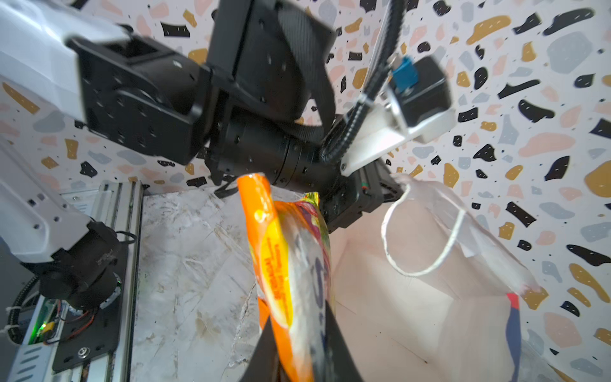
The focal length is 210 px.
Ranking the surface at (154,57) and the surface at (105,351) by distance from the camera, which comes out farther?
The surface at (105,351).
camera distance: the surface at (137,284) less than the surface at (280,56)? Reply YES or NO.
NO.
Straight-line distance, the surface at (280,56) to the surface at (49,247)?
0.350 m.
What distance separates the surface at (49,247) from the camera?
0.257 m.
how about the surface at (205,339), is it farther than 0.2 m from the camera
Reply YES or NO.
YES.
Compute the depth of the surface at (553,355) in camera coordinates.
0.447 m.
